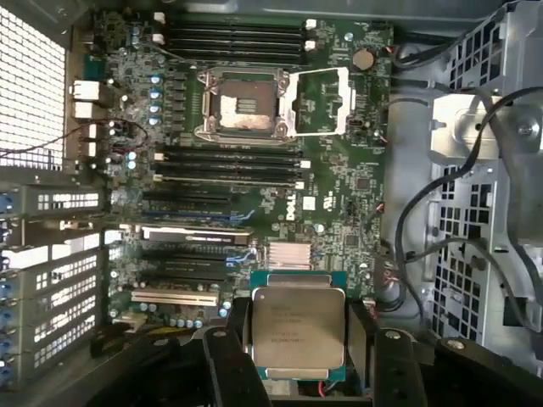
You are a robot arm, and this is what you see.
What's the distance to the cpu at [297, 331] from the camera position in mm?
About 155 mm
Between the green board at [339, 213] and the point at [56, 263], which is at greater depth?
The green board at [339, 213]
How far apart, point to point, are the green board at [339, 213] and the cpu at [297, 331] in mm?
About 204 mm
Could you estimate how far the point at [142, 138] is from the camera in mm?
About 340 mm
Of the point at [135, 114] and the point at [260, 298], which has the smaller depth?
The point at [260, 298]
Looking at this photo, what's the depth of the point at [483, 114] in mm?
About 257 mm
Estimate the distance from the camera to the point at [316, 224]. Use mm.
About 342 mm
Measure how far the point at [316, 224] and the point at [135, 114] are from each other. Use mm.
About 216 mm
